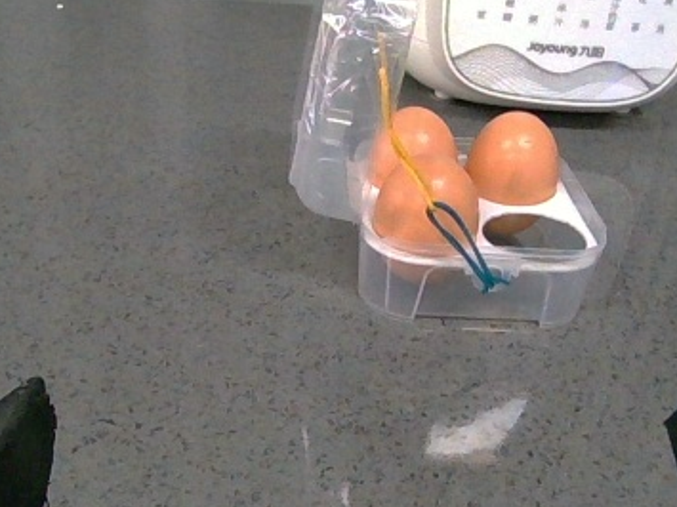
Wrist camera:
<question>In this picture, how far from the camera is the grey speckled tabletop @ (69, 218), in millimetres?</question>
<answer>Estimated at 374mm.</answer>
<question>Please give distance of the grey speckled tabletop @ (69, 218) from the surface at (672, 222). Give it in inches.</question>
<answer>The distance is about 12.5in.</answer>
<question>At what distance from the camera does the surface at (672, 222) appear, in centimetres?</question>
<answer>Roughly 41.9cm.</answer>
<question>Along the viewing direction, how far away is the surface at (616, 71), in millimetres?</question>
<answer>Roughly 484mm from the viewpoint.</answer>
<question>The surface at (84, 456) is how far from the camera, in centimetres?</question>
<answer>24.8cm or so.</answer>
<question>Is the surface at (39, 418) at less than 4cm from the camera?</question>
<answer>Nope.</answer>
